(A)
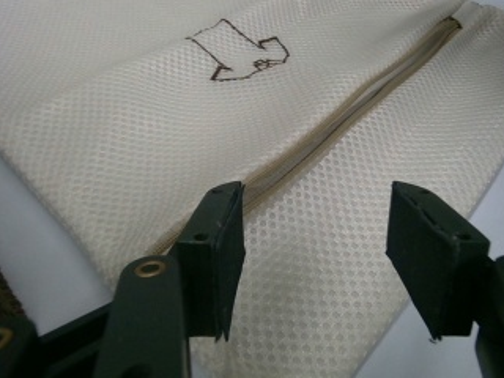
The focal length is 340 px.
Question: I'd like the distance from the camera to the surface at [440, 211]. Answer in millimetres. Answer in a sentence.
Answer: As far as I can tell, the surface at [440, 211] is 79 mm from the camera.

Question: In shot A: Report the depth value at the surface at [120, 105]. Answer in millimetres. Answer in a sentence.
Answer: Seen from the camera, the surface at [120, 105] lies at a depth of 182 mm.

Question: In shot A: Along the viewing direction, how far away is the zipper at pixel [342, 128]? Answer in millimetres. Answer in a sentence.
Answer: The distance between the camera and the zipper at pixel [342, 128] comes out to 173 mm.

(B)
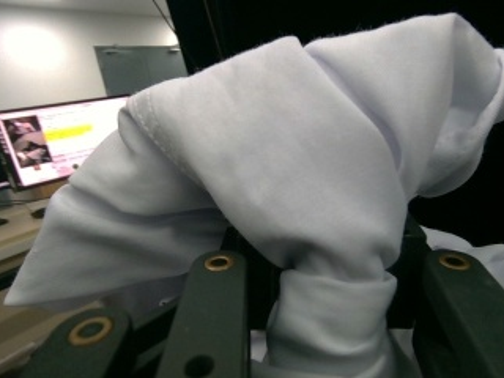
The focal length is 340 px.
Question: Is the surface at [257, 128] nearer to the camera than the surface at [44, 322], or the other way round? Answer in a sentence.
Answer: Comparing the surface at [44, 322] with the surface at [257, 128], the nearer to the camera is the surface at [257, 128].

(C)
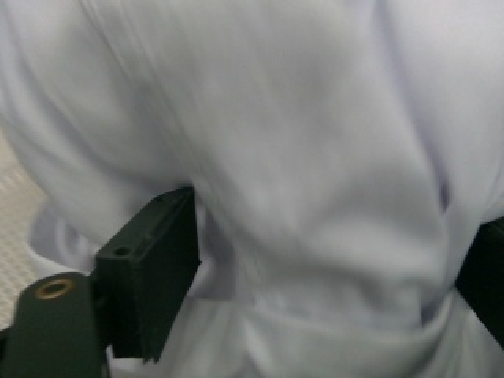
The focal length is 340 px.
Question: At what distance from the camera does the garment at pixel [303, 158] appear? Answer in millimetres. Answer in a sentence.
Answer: The garment at pixel [303, 158] appears at a camera distance of 69 mm.

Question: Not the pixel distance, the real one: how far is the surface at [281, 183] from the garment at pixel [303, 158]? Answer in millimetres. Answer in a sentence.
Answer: A straight line from the surface at [281, 183] to the garment at pixel [303, 158] would be 7 mm long.

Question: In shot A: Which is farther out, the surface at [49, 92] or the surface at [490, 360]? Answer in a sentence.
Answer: Seen from the camera, of the surface at [49, 92] and the surface at [490, 360] the further one is the surface at [49, 92].

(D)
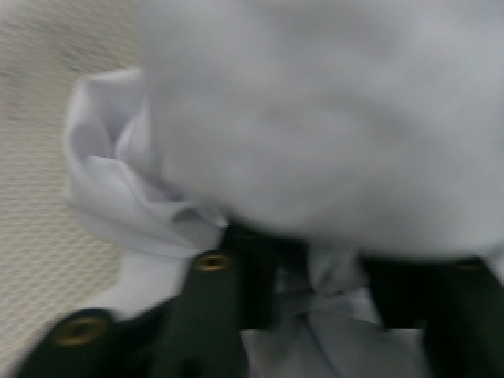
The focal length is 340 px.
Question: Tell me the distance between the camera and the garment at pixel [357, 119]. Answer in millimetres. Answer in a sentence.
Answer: From where the picture was taken, the garment at pixel [357, 119] is about 82 mm away.

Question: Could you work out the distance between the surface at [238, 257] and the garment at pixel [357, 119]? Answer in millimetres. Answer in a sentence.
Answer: Taking depth into account, the surface at [238, 257] and the garment at pixel [357, 119] are 45 mm apart.

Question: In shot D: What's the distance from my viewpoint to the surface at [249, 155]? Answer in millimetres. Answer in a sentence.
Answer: Seen from the camera, the surface at [249, 155] lies at a depth of 93 mm.

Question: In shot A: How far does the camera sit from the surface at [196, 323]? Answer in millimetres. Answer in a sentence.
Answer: The surface at [196, 323] lies at roughly 73 mm from the camera.

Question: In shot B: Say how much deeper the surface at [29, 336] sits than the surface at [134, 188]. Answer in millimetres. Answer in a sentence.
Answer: The depth of the surface at [29, 336] exceeds that of the surface at [134, 188] by 1239 mm.

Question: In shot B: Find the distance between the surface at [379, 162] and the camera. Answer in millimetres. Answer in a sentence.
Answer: Looking through the camera, the surface at [379, 162] is about 67 mm away.

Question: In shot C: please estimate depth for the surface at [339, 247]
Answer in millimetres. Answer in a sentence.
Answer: The range from the camera to the surface at [339, 247] is 69 mm.

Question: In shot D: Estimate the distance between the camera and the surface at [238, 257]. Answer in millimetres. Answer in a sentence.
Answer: The distance between the camera and the surface at [238, 257] comes out to 85 mm.

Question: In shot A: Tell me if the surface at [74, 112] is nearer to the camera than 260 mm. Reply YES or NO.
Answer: YES

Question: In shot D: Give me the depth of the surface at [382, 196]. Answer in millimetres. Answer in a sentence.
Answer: From the lens, the surface at [382, 196] is about 81 mm away.

